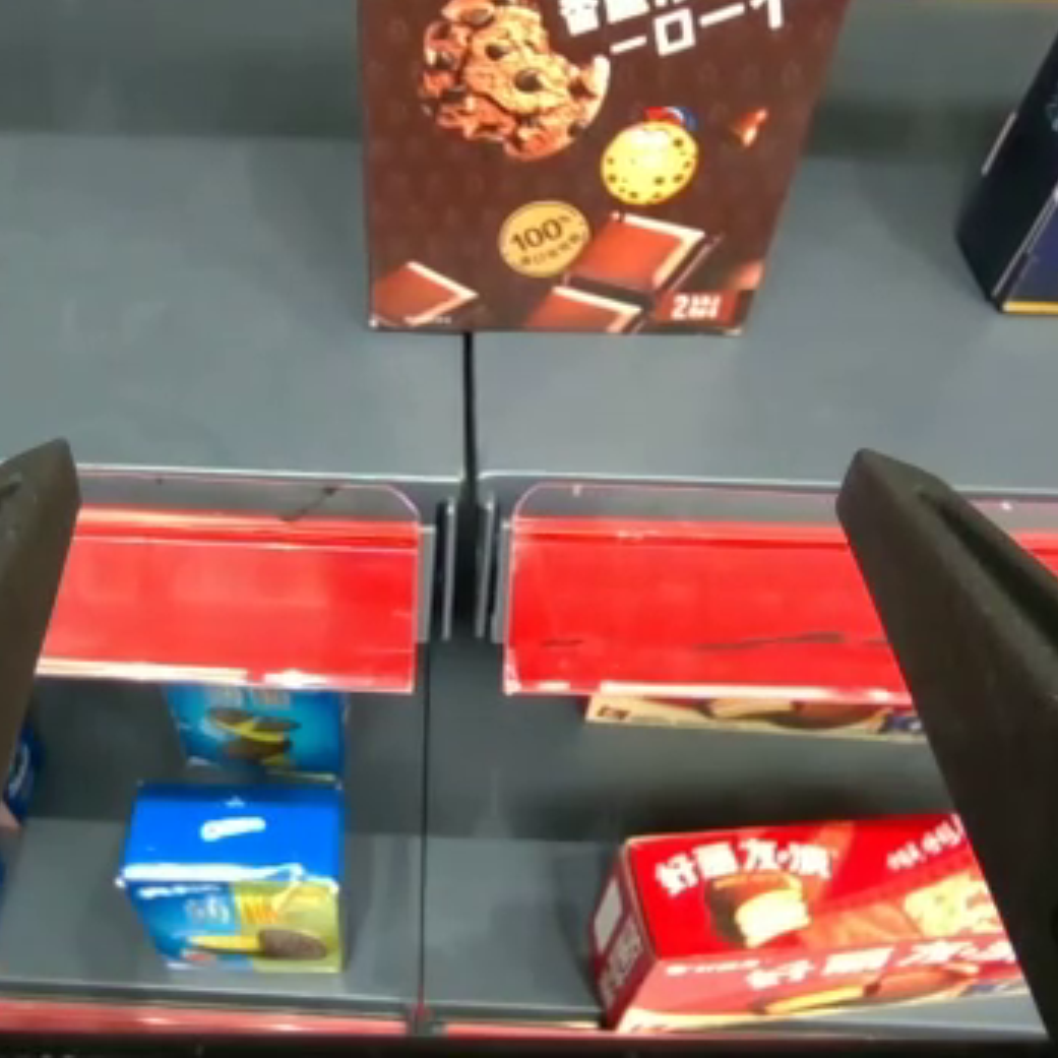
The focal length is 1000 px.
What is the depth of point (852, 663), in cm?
22.3
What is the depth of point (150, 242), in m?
0.27
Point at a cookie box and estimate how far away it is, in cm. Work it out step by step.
Location: (599, 129)
Edges: (364, 146), (803, 146)
Apparent size = 803 − 364 = 439 px
True size ≈ 9.3 cm
Distance = focal length × true size ÷ apparent size = 1000 × 9.3 ÷ 439 = 21.2 cm
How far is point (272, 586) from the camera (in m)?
0.22
